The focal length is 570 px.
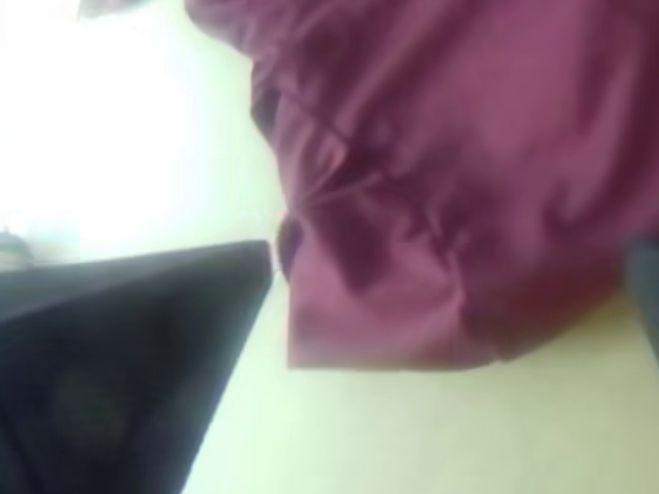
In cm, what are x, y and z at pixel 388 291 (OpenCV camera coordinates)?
(2.2, 1.7, 21.7)

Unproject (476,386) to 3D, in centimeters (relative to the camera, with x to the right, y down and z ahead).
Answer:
(5.7, 5.8, 22.3)

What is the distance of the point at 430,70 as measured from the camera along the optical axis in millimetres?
232

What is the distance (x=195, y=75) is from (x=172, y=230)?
0.100 metres

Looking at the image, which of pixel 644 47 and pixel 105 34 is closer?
pixel 644 47

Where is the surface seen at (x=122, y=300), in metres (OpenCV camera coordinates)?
(-0.027, 0.008, 0.072)

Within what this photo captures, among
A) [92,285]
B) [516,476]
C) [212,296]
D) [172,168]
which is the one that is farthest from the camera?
[172,168]

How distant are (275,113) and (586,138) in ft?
0.518

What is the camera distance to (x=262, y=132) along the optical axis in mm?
297

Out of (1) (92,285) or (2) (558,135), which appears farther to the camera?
(2) (558,135)

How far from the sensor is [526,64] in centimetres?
20.3

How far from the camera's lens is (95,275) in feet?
0.242

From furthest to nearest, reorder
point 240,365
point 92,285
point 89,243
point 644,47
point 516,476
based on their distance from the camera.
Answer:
point 89,243 > point 240,365 > point 516,476 > point 644,47 > point 92,285

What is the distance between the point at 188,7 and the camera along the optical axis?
359mm

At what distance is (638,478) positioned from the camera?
18.0cm

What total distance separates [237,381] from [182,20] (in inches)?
9.54

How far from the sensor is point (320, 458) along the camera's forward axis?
27.6cm

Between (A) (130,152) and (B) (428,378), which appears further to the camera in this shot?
(A) (130,152)

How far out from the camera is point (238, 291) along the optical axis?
101 millimetres

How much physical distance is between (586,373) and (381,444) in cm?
10.1

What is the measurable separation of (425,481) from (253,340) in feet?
0.386

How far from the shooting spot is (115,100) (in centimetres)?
42.6
